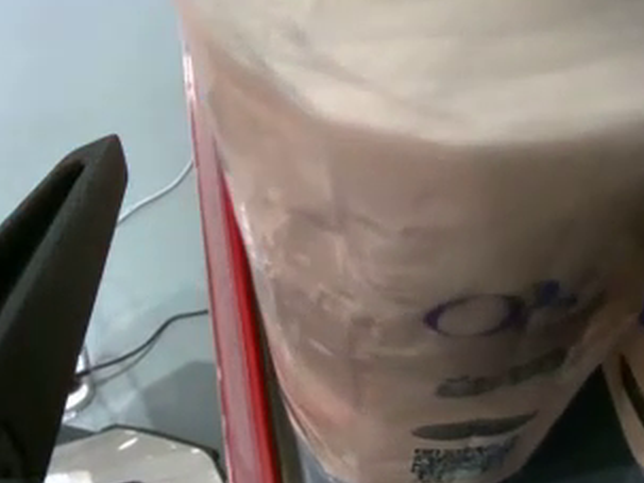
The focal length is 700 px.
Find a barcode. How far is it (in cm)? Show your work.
Position in the image: (443, 464)
Endpoints: (410, 468), (503, 457)
Size in pixels = sqrt((503 - 410)^2 + (468 - 457)^2) = 94 px
Physical size ≈ 2.3 cm
Depth = focal length * physical size / size in pixels = 700 * 2.3 / 94 = 17.1 cm
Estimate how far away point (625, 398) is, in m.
0.205
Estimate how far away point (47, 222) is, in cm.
9.8
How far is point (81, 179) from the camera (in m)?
0.105
